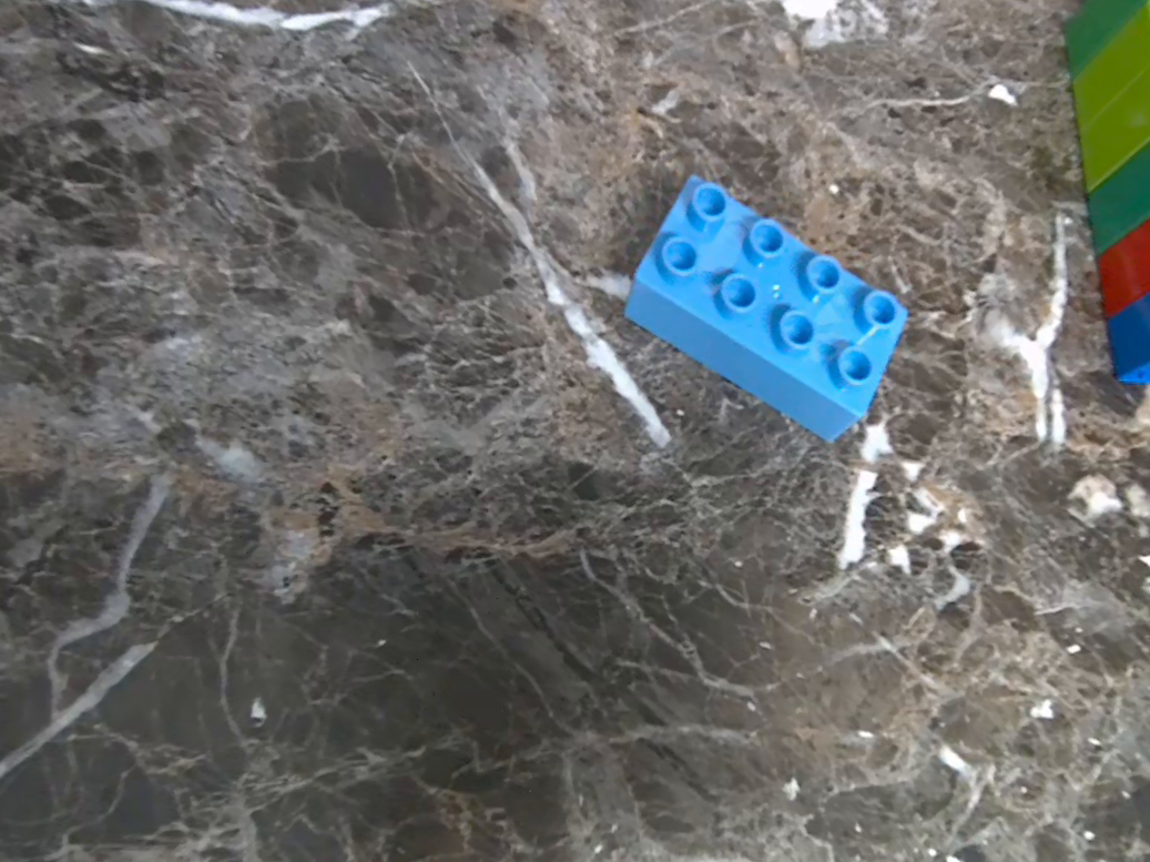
The picture puts the light blue brick at <760, 306> at a depth of 18.1 cm.
At full length, the light blue brick at <760, 306> measures close to 6.1 cm.
